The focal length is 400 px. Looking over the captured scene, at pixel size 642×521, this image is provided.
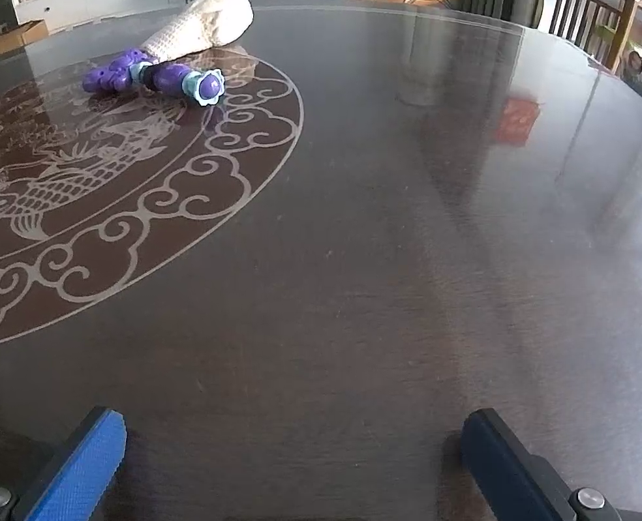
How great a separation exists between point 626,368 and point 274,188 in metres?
0.178

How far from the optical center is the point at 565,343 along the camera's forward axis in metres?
0.134

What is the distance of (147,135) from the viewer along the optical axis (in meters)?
0.217

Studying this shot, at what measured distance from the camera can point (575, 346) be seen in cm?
13.4

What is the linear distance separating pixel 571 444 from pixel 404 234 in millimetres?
107

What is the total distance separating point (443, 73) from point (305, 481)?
32.0 centimetres

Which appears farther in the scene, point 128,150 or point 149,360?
point 128,150

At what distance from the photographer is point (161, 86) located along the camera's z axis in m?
0.244

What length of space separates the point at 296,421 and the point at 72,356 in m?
0.084

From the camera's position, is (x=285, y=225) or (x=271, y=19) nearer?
(x=285, y=225)

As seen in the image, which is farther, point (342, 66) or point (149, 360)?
point (342, 66)

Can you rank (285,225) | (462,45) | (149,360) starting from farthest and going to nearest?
(462,45)
(285,225)
(149,360)

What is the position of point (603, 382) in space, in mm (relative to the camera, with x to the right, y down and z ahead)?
(112, 45, 123)

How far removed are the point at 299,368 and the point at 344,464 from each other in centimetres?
3.4

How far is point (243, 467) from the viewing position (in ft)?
0.335

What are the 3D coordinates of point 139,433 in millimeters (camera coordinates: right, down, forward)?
(-55, 53, 106)

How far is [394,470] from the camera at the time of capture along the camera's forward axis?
0.104 m

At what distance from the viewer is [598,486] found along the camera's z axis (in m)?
0.096

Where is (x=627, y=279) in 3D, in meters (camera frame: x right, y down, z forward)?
(0.158, 0.006, 0.160)

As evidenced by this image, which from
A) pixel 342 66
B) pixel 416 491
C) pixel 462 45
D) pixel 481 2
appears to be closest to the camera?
pixel 416 491

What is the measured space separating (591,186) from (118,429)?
0.907 feet

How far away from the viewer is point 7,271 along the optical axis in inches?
5.69

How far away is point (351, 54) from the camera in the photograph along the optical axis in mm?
318
